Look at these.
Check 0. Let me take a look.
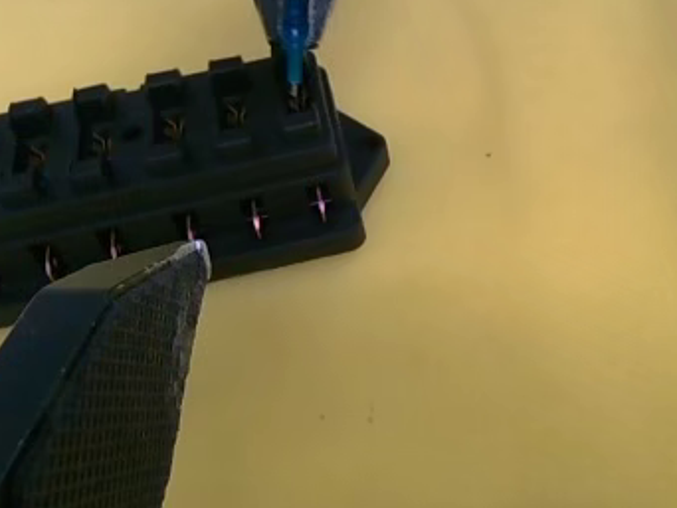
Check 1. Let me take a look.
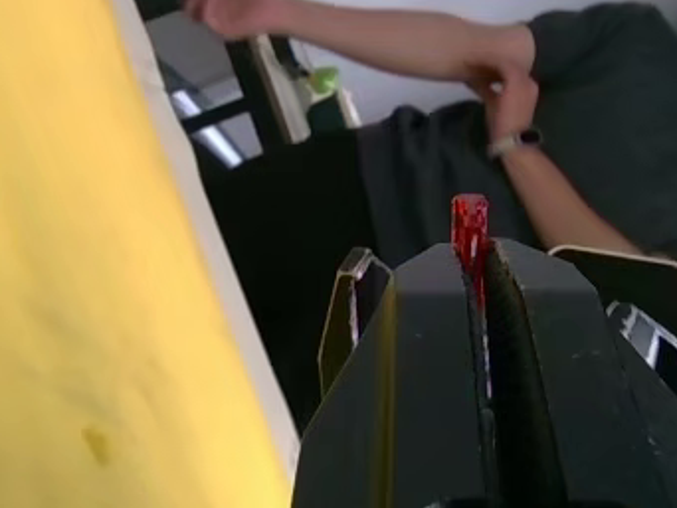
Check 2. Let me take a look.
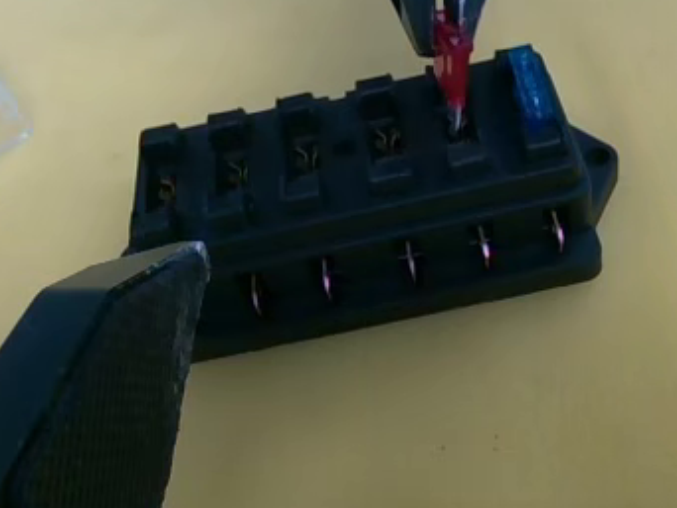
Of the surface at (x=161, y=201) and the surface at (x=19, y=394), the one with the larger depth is the surface at (x=161, y=201).
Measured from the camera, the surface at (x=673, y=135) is 0.171 m away.
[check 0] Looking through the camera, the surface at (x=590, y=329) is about 0.157 m away.
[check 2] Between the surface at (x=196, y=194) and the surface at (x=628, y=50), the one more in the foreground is the surface at (x=196, y=194).
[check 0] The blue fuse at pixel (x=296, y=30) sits 0.147 m from the camera.
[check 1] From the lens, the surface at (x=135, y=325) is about 0.439 m away.
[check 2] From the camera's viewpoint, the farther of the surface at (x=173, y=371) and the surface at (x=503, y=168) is the surface at (x=503, y=168).
